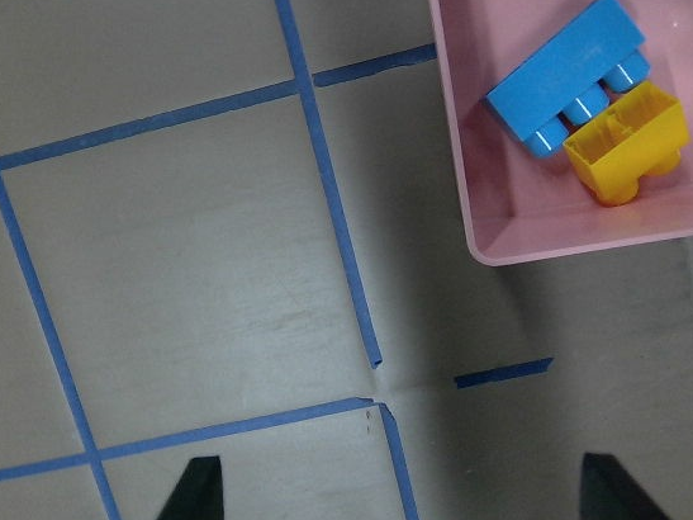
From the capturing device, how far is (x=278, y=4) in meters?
0.399

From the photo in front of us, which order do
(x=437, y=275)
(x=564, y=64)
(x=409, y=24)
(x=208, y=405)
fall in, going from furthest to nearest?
(x=208, y=405) → (x=437, y=275) → (x=409, y=24) → (x=564, y=64)

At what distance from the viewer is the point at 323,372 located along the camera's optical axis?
451mm

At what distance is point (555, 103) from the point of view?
1.203 feet

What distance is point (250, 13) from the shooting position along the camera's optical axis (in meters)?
0.401

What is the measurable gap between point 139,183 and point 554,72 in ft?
0.968

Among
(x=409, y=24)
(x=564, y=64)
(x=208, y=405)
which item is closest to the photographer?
(x=564, y=64)

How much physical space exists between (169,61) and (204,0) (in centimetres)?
4.8

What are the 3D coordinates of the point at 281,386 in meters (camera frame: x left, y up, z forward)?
(0.050, -0.097, 0.456)

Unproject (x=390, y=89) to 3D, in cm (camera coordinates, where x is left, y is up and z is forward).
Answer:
(-3.1, 11.8, 40.5)

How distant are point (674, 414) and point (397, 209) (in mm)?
260

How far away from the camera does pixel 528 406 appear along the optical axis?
0.445 m

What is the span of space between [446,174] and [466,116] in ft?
0.138

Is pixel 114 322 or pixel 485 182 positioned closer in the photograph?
pixel 485 182

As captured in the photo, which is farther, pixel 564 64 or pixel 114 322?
pixel 114 322

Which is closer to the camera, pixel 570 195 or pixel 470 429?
pixel 570 195

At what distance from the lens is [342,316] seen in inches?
17.36

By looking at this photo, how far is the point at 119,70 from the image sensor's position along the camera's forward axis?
0.416m

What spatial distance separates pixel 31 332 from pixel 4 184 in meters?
0.115

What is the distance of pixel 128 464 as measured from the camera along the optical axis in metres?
0.479

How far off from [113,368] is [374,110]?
28.1cm

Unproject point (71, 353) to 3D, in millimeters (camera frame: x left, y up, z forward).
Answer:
(213, -72, 462)

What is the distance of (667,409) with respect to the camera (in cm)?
43.7
